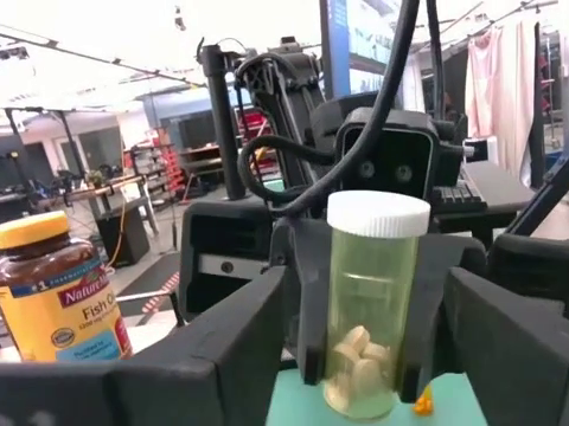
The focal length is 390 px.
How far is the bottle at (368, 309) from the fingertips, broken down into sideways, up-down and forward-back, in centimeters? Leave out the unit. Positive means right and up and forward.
0, 0, -1

